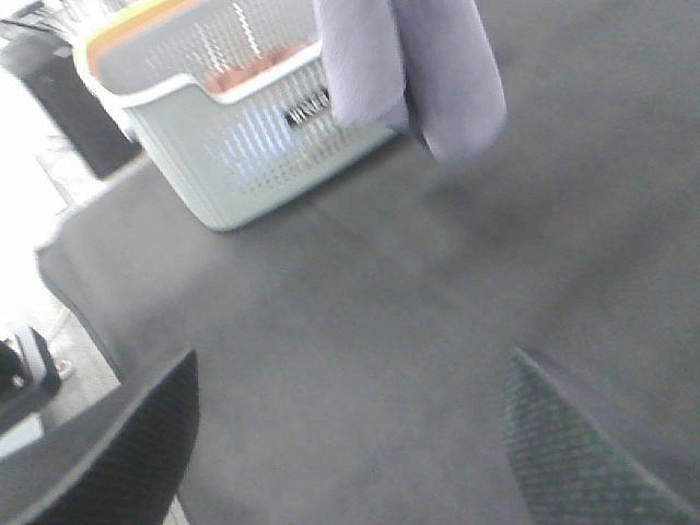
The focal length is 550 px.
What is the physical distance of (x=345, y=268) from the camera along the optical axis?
0.551 metres

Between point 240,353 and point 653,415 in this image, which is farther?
point 240,353

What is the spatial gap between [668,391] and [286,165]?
413 mm

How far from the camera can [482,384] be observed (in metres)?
0.435

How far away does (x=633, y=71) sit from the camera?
0.646 meters

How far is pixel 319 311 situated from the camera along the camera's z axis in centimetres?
52.4

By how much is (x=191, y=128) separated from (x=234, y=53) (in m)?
0.285

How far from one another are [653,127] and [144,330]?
567mm

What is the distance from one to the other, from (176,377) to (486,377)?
1.211 ft

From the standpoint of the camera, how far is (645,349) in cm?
42.0

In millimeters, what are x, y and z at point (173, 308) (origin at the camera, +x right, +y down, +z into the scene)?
(-185, 69, 572)

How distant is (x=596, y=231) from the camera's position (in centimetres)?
50.7

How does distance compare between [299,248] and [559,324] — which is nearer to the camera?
[559,324]

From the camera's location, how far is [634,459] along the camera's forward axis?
7.8 cm

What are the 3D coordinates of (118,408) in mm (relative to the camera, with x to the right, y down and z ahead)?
(-39, 28, 92)

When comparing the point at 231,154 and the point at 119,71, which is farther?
the point at 119,71

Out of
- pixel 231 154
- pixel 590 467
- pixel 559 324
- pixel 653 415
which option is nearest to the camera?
pixel 590 467

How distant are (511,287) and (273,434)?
24.1 cm

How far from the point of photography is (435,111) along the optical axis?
17.38 inches

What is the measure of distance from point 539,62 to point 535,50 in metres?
0.031

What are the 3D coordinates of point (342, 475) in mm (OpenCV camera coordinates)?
(-6, 175, 415)

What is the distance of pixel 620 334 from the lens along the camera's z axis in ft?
1.423

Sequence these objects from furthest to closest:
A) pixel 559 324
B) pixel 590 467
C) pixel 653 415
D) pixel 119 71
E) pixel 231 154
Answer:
pixel 119 71
pixel 231 154
pixel 559 324
pixel 653 415
pixel 590 467
